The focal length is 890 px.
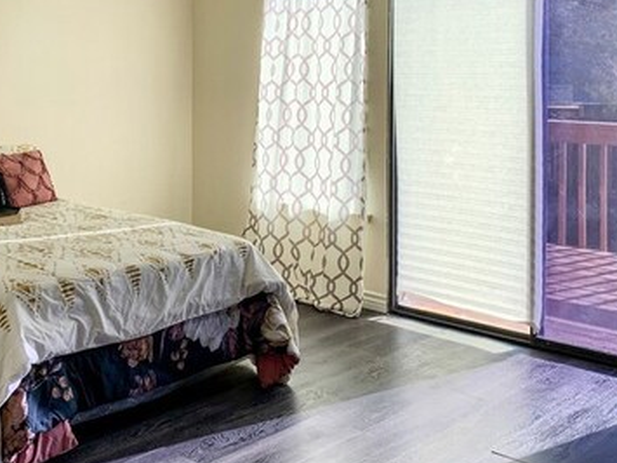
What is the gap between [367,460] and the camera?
328 cm

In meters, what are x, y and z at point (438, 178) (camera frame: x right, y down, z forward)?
(0.71, -0.29, 4.95)

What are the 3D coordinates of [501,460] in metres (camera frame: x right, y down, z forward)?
(0.69, 0.82, 3.32)

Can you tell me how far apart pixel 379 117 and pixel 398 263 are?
849mm

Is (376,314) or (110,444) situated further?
(376,314)

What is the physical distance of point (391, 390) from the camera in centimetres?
399

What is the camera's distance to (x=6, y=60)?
4982mm

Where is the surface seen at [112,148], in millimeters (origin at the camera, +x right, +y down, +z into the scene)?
(-1276, -535, 5668)

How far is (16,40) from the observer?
502 cm

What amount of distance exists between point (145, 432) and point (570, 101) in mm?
2550

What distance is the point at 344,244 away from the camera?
5264 mm

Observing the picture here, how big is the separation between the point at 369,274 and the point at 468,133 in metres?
1.05

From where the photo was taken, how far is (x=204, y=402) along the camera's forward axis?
3.79 m

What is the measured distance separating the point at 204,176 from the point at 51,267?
292cm

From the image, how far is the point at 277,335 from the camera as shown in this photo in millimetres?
3984

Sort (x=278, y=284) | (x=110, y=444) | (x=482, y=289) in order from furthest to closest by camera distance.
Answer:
(x=482, y=289), (x=278, y=284), (x=110, y=444)

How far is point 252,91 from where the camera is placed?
5784mm

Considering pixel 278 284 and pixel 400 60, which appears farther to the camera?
pixel 400 60

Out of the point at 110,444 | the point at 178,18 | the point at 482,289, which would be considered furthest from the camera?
the point at 178,18

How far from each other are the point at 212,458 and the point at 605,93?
2500 millimetres

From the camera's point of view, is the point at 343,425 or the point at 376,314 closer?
the point at 343,425

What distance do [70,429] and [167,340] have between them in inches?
23.7

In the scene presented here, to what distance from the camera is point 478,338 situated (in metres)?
4.80
